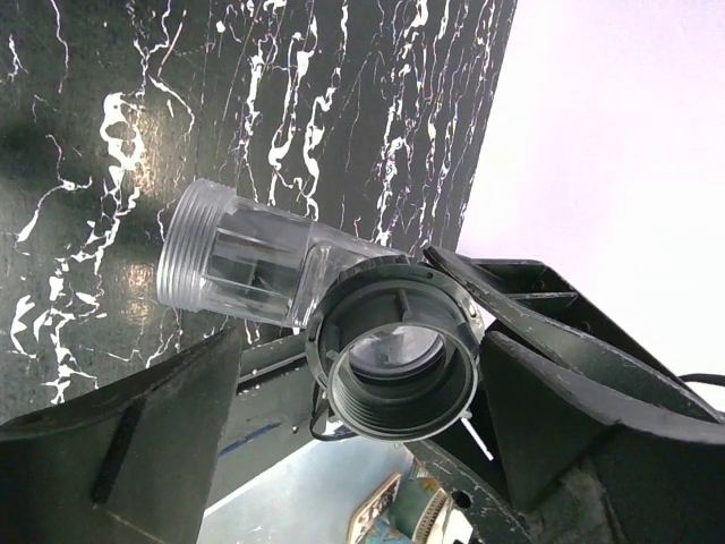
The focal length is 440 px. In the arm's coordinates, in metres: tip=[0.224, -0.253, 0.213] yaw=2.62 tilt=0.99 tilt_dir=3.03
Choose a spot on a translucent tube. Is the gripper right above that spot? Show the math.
Translucent tube: pixel (240, 257)
Spot straight below the gripper: (329, 320)
Gap right in the picture ≈ 0.004 m
Gap up in the picture ≈ 0.008 m
Picture right, in the arm's axes = (cos(yaw), sin(yaw)) = (cos(2.62), sin(2.62)) = (-0.867, 0.498)
Picture up, in the arm's axes = (-sin(yaw), cos(yaw)) = (-0.498, -0.867)
Move = gap right × picture right + gap up × picture up = 0.004 × (-0.867, 0.498) + 0.008 × (-0.498, -0.867) = (-0.007, -0.005) m
Target = tip + move = (0.224, -0.253) + (-0.007, -0.005) = (0.217, -0.258) m
Length of the move = √((-0.007)² + (-0.005)²) = 0.009 m
Lined up (within 0.02 m)? 0.009 < 0.02, so yes
